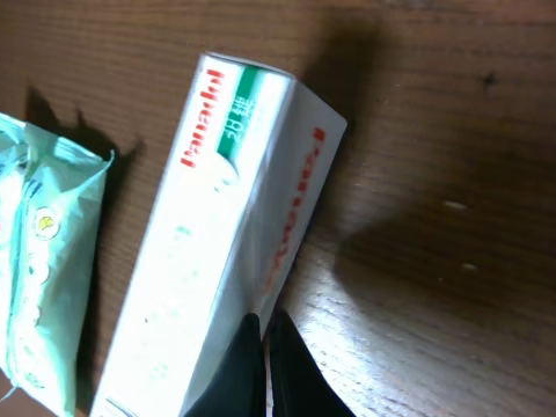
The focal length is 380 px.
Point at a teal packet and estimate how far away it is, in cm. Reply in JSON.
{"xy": [41, 175], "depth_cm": 15.0}
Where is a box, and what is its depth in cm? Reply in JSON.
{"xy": [258, 133], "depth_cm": 7.4}
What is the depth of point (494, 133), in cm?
10.3
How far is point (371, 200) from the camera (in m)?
0.118
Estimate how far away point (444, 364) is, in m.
0.110
